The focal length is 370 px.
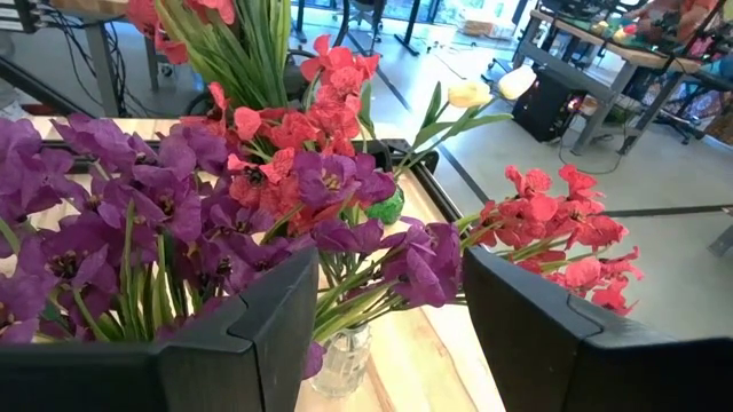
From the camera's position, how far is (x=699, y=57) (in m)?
2.998

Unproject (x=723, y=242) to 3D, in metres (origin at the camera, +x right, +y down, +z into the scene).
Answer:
(2.260, 0.249, 2.320)

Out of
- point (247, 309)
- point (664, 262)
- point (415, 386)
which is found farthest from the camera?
point (664, 262)

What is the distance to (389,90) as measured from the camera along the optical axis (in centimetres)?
333.4

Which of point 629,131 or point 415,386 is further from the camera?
point 629,131

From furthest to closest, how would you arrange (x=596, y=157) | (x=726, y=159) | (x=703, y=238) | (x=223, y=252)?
1. (x=726, y=159)
2. (x=596, y=157)
3. (x=703, y=238)
4. (x=223, y=252)

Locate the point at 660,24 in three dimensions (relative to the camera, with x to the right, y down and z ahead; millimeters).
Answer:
(2201, -1325, 2738)

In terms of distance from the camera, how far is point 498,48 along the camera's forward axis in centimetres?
472.3

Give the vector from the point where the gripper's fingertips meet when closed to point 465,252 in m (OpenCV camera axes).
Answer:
(0.018, -0.005, -0.005)

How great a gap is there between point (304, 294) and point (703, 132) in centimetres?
537.0

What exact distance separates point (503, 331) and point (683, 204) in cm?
357.1

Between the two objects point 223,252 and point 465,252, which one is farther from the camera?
point 223,252

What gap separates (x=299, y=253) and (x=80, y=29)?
71.32 inches

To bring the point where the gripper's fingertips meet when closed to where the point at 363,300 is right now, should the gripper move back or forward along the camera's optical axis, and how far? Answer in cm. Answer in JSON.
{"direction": "forward", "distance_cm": 6.8}

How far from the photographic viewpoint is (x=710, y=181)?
3196mm

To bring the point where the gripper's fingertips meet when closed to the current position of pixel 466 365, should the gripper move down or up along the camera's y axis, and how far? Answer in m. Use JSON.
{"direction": "down", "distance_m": 0.188}

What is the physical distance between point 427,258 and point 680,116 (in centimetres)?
509.2

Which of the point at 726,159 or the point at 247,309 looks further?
the point at 726,159

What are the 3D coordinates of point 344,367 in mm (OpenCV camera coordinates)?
(-19, 157, 353)

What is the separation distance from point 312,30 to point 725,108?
174.50 inches

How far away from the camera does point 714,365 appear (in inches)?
1.53

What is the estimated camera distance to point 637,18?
9.432 ft

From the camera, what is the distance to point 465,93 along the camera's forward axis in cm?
42.2

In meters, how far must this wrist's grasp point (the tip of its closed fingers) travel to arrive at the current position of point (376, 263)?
0.064

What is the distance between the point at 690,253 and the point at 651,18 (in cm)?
176.3

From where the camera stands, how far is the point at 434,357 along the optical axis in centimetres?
47.0

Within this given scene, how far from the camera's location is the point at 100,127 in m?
0.136
